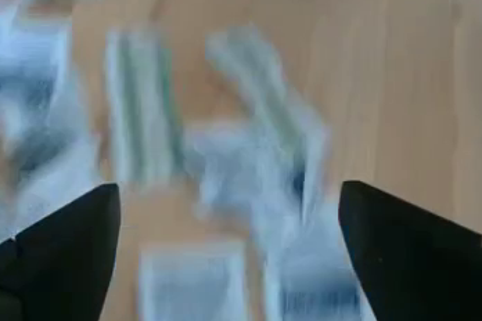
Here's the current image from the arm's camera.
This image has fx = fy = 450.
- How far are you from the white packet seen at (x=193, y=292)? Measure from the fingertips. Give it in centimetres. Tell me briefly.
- Distance is 10.8 cm.
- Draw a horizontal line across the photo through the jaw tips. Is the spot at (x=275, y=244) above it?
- No.
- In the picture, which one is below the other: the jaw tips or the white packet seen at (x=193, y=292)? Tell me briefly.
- The white packet seen at (x=193, y=292) appears below the jaw tips in the picture.
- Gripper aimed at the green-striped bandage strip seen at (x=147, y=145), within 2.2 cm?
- no
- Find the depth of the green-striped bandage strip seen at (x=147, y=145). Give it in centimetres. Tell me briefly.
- 22.7 cm or so.
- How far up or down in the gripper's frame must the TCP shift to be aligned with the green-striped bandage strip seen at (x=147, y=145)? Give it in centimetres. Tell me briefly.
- It's 3.6 cm down in the gripper's frame.
